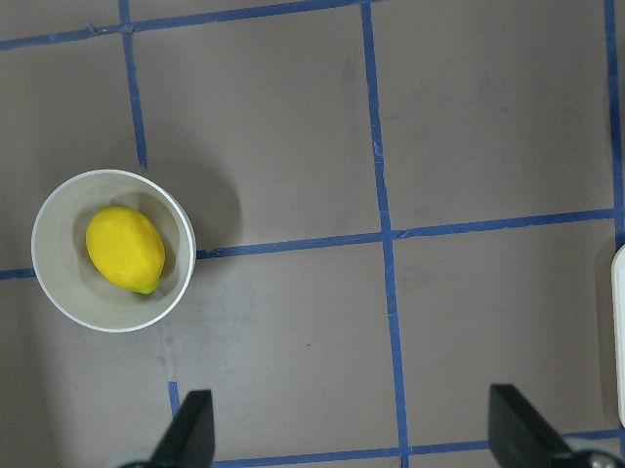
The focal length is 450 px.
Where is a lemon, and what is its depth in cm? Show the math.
Position in the image: (125, 249)
Edge pixels: (85, 234), (165, 261)
Apparent span = sqrt((165 - 85)^2 + (261 - 234)^2) = 84 px
True span: about 7.7 cm
Depth = focal length * true span / apparent span = 450 * 7.7 / 84 = 41.2 cm
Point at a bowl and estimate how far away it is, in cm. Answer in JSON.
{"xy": [59, 287], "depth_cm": 43.1}
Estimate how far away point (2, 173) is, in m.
0.481
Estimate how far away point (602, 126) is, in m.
0.448
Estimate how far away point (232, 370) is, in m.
0.493
